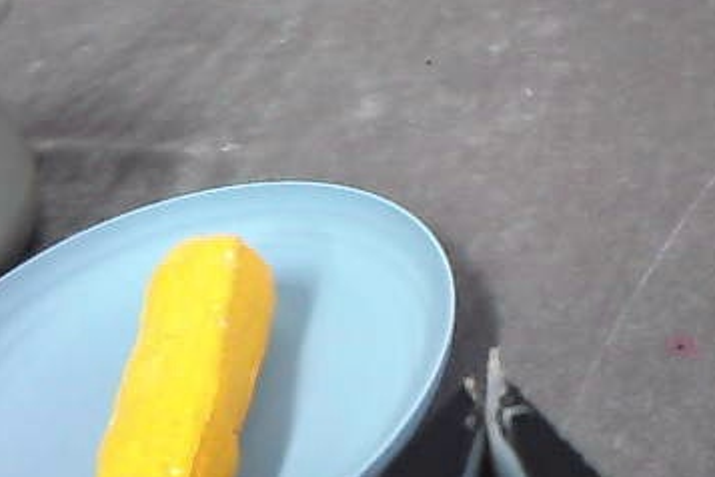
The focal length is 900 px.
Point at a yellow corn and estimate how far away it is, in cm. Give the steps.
Position in the image: (173, 451)
Opposite edges: (120, 388), (241, 424)
Size in the image = √((241 - 120)² + (424 - 388)²) = 126 px
True size ≈ 3.8 cm
Depth = focal length × true size / size in the image = 900 × 3.8 / 126 = 27.1 cm
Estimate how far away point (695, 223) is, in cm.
34.2
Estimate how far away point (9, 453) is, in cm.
30.2
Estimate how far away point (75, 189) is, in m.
0.46
